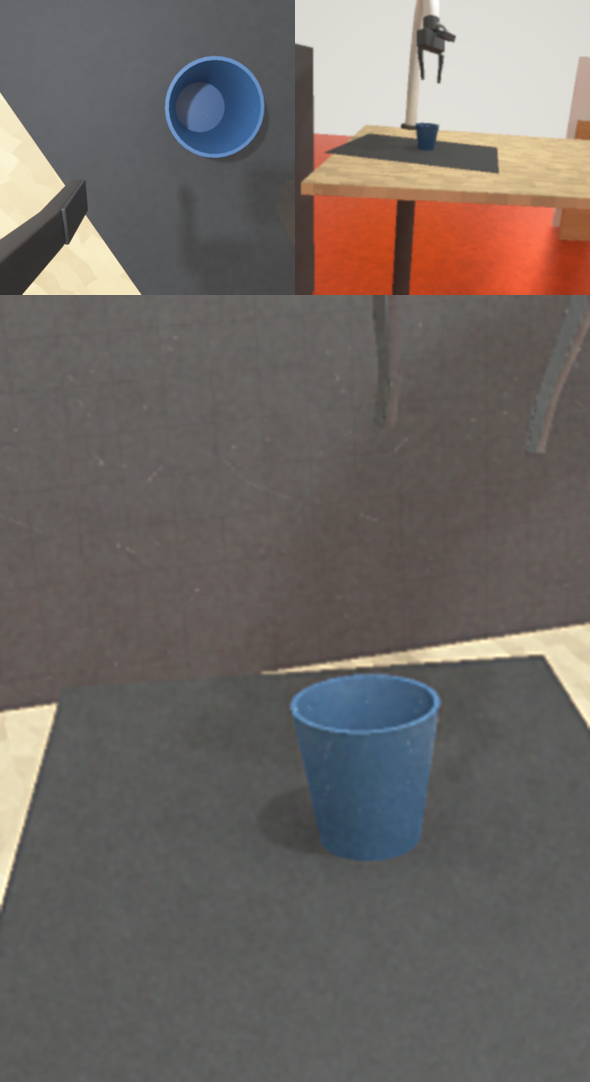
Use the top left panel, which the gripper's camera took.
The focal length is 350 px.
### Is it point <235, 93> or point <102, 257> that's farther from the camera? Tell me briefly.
Point <102, 257> is the more distant one.

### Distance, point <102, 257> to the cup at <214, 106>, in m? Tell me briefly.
Around 0.199 metres, point to point.

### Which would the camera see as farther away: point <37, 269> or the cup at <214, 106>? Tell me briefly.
The cup at <214, 106> is deeper.

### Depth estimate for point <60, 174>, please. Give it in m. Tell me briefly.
That's 0.368 metres.

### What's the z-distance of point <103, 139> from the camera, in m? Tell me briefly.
Looks like 0.364 metres.

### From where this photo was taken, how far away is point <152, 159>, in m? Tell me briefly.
I'd say 0.367 metres.

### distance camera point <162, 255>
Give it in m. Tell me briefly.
Roughly 0.379 metres.

